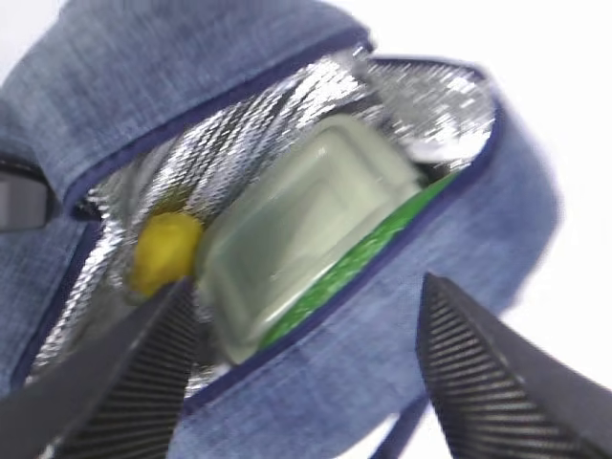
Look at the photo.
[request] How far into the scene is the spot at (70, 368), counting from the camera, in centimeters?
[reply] approximately 7.9 centimeters
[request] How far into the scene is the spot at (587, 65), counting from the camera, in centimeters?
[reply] approximately 25.7 centimeters
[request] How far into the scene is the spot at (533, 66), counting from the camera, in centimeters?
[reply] approximately 27.4 centimeters
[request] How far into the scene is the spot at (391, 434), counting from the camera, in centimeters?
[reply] approximately 28.7 centimeters
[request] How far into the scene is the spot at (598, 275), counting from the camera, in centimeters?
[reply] approximately 24.0 centimeters
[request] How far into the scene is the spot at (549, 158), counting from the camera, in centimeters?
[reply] approximately 26.2 centimeters
